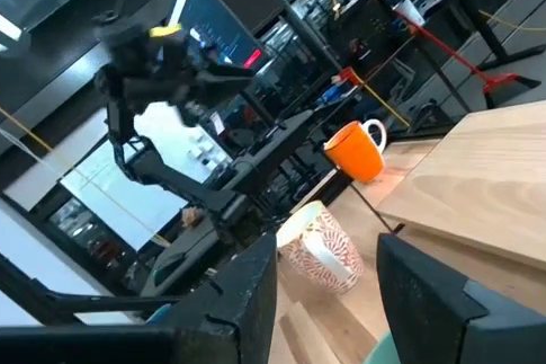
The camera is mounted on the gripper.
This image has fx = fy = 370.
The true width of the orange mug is 4 in.
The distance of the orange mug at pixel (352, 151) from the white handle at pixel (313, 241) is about 12 in.
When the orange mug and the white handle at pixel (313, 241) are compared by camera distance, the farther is the orange mug.
